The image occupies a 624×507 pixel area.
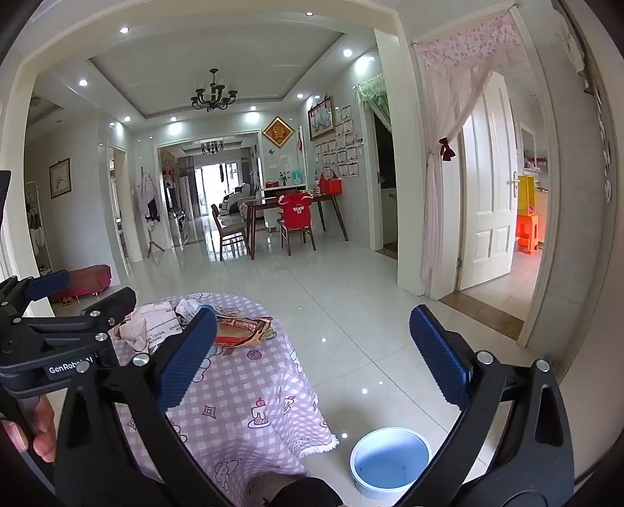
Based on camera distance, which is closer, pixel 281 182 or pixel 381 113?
pixel 381 113

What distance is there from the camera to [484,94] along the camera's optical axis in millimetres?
1358

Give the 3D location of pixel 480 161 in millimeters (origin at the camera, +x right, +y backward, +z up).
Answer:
(1303, -1484, 621)

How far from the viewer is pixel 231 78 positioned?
8.980 ft

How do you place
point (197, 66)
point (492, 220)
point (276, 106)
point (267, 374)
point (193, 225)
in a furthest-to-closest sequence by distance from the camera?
point (193, 225)
point (276, 106)
point (197, 66)
point (492, 220)
point (267, 374)

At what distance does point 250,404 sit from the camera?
286 mm

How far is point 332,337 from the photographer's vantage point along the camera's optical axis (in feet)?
4.759

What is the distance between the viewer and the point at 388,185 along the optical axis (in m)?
2.915

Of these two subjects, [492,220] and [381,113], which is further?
[381,113]

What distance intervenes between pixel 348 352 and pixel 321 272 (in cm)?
124.8

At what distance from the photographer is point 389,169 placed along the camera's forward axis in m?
2.798

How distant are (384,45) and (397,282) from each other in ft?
6.852

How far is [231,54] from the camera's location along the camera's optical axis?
207.5 centimetres

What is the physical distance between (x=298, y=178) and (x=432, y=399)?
14.538 feet

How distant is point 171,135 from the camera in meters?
3.675

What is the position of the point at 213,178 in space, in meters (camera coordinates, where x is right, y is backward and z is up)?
(-2.275, -4.981, 1.401)

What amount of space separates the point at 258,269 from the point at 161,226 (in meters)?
2.598
